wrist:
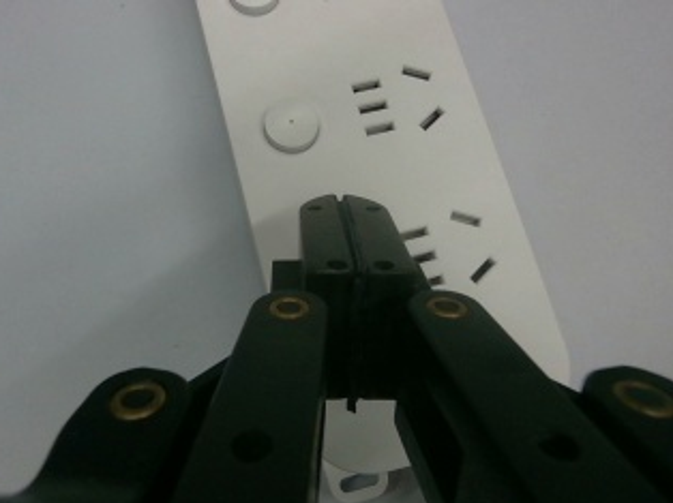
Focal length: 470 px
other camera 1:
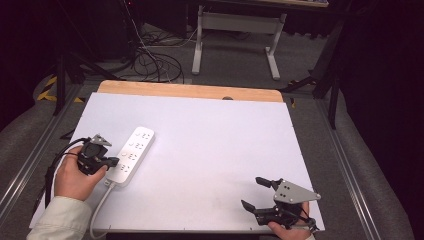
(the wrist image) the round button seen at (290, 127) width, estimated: 15 mm
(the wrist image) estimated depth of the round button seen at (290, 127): 125 mm
